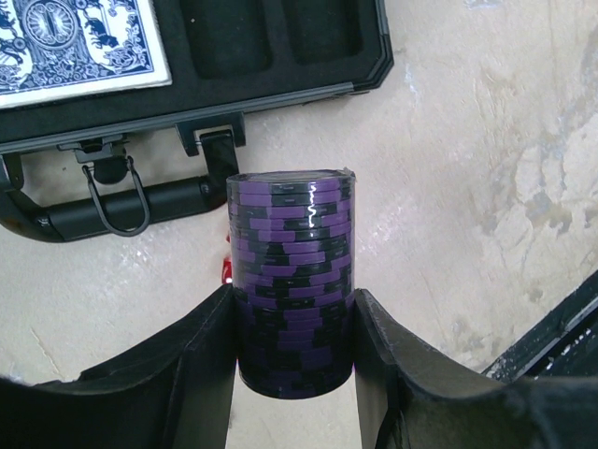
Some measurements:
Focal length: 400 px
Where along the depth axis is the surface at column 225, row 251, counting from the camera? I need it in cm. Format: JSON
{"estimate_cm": 28.5}

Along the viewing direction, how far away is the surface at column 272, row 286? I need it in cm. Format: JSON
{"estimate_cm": 11.6}

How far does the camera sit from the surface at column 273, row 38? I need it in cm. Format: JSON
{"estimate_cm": 21.4}

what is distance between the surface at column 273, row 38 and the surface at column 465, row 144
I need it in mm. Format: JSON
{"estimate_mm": 168}

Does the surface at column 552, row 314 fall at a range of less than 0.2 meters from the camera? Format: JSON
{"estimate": false}

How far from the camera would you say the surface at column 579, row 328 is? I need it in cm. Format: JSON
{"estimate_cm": 35.2}

